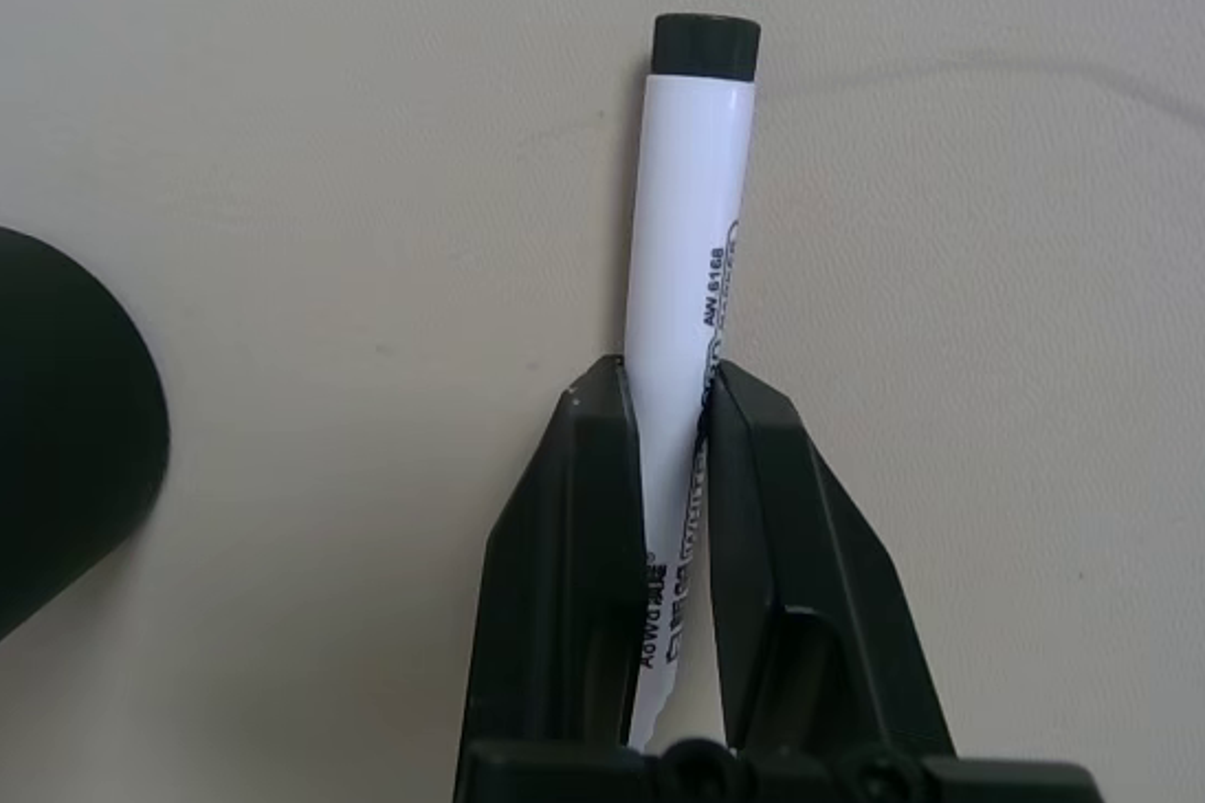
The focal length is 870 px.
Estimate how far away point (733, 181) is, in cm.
11.4
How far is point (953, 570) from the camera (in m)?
0.135
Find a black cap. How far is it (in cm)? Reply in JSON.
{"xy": [698, 45], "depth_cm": 10.6}
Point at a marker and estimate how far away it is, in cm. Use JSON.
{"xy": [698, 122], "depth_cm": 10.8}
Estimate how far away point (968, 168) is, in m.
0.122
